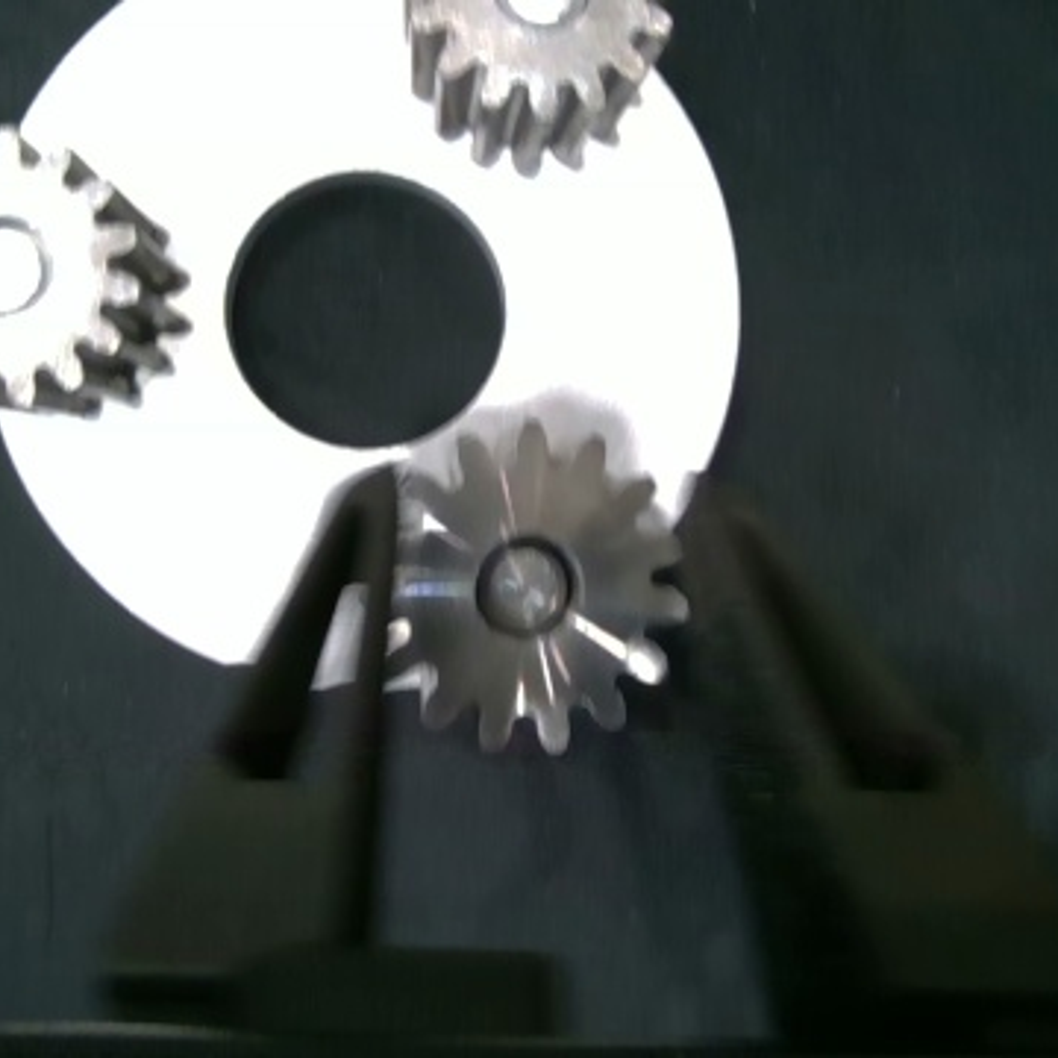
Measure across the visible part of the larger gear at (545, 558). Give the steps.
Actual size ~ 3.6 cm
Edges: (530, 719), (555, 453)
Size in pixels = sqrt((555 - 530)**2 + (719 - 453)**2) = 267 px
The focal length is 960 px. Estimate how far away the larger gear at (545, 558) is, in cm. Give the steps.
Distance from the camera = focal length * actual size / size in pixels = 960 * 3.6 / 267 = 12.9 cm
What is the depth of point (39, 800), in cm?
17.6
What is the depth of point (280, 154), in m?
0.166
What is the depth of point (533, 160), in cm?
16.7
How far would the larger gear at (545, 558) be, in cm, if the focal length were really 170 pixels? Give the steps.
Distance from the camera = focal length * actual size / size in pixels = 170 * 3.6 / 267 = 2.3 cm
